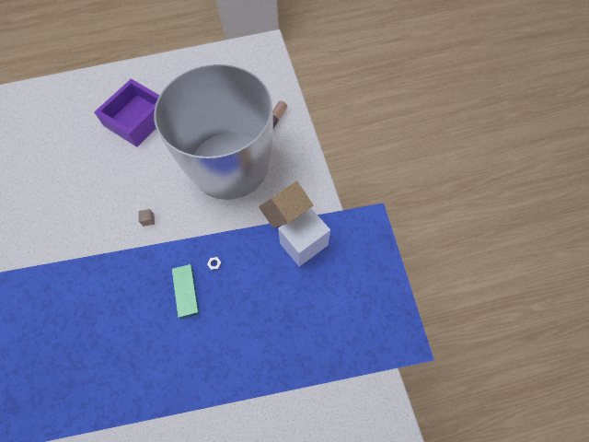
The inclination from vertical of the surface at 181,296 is 90°.
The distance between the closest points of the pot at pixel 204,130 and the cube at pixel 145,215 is 84 mm.
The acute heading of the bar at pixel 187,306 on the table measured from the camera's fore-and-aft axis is 12°.
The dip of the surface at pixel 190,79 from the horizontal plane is 89°.
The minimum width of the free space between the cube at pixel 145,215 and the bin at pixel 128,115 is 149 mm.
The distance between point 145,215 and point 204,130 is 192 mm.
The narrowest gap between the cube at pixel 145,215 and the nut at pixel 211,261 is 124 mm.
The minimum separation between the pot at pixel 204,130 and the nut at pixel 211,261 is 109 mm.
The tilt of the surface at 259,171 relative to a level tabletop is 82°.
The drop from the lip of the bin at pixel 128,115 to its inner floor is 33 mm.
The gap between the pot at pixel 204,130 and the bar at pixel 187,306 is 127 mm.
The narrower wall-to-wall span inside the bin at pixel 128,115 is 73 mm.
